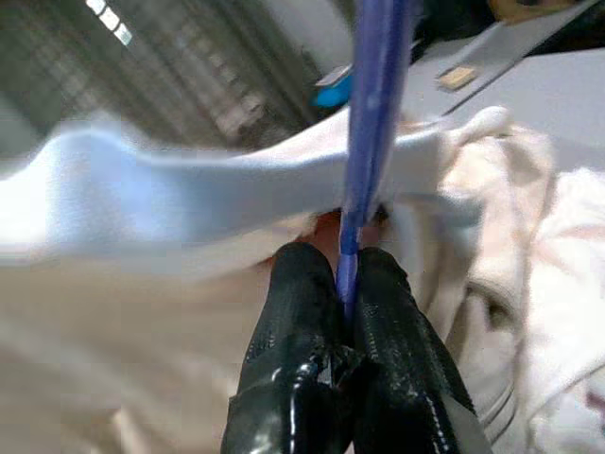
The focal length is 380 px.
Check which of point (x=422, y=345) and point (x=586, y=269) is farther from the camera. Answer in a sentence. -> It's point (x=586, y=269).
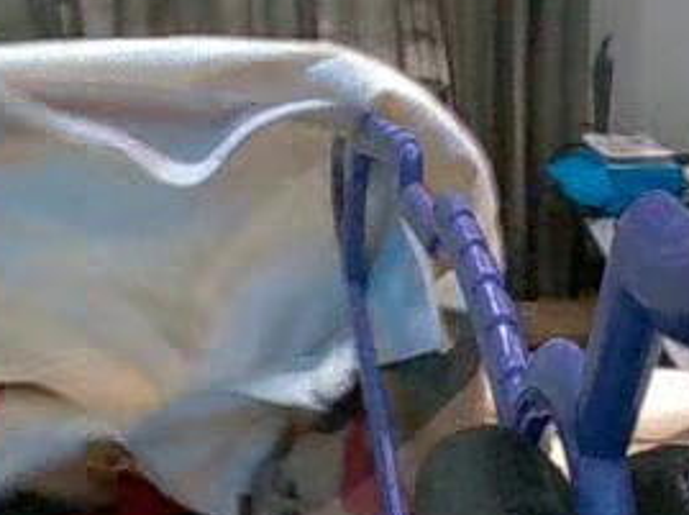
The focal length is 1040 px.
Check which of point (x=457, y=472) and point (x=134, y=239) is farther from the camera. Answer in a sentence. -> It's point (x=134, y=239).
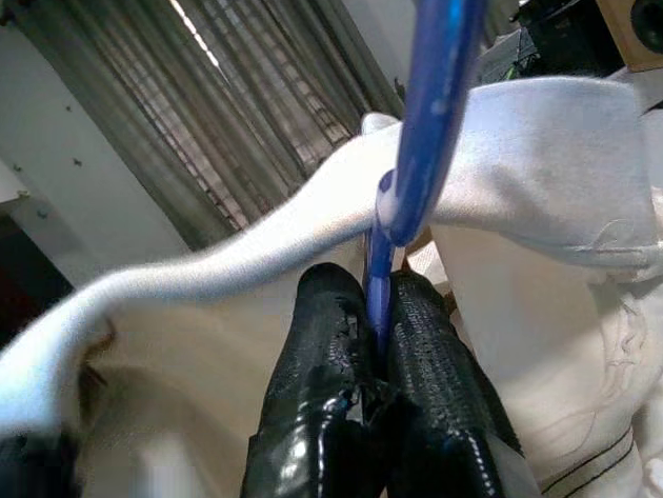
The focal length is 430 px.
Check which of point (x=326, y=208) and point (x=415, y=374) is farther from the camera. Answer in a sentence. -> It's point (x=326, y=208).
